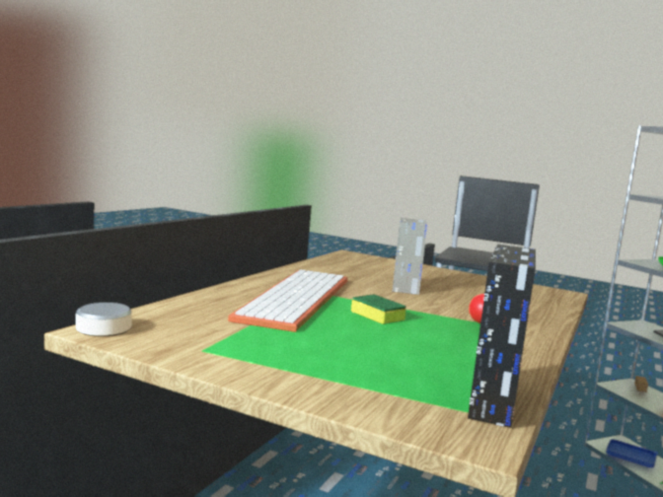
**Question:** Which is closer to the camera if you compare the can seen at (104, 319) and the box seen at (502, 334)?
a) the can
b) the box
**Answer:** b)

**Question:** hey which is further back, the spot at (69, 451) or the spot at (218, 255)
a) the spot at (218, 255)
b) the spot at (69, 451)
**Answer:** a)

**Question:** Checking: how far is the spot at (195, 451) from my camera right now?
a) 894 mm
b) 1630 mm
c) 2971 mm
d) 5416 mm
**Answer:** b)

**Question:** Give me the depth of the keyboard seen at (289, 301).
a) 857 mm
b) 1229 mm
**Answer:** b)

**Question:** Depth comparison between the spot at (478, 381) and the spot at (161, 450): which is farther?
a) the spot at (478, 381)
b) the spot at (161, 450)
**Answer:** b)

**Question:** Check the photo: how much farther is the spot at (246, 371) than the spot at (500, 393)?
a) 235 mm
b) 124 mm
**Answer:** b)

